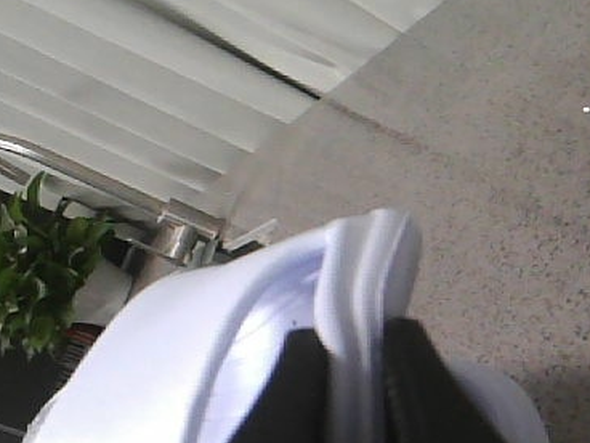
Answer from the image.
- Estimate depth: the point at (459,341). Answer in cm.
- about 48.4 centimetres
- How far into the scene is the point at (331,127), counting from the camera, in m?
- about 0.922 metres
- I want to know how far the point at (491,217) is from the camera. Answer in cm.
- about 50.4 centimetres
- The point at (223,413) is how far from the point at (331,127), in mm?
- about 783 millimetres
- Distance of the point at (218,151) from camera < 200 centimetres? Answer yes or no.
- yes
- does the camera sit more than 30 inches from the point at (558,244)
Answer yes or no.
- no
